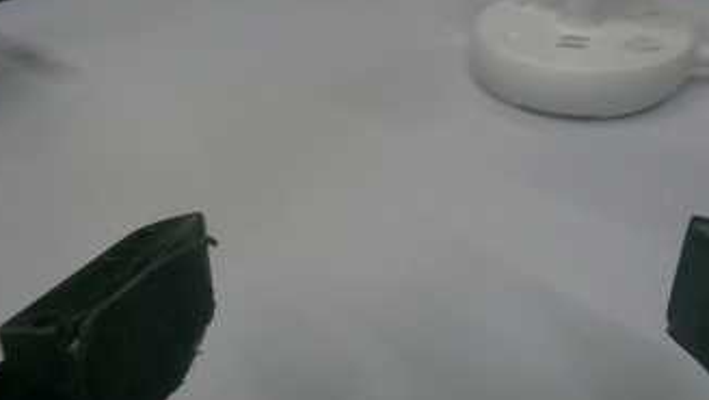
The range from the camera to point (424,165) is 8.8 in.
The camera is separated from point (14,282) by 7.9 in.
The picture puts point (707,349) at a depth of 2.9 in.
From the lens, point (206,364) is about 6.3 in away.
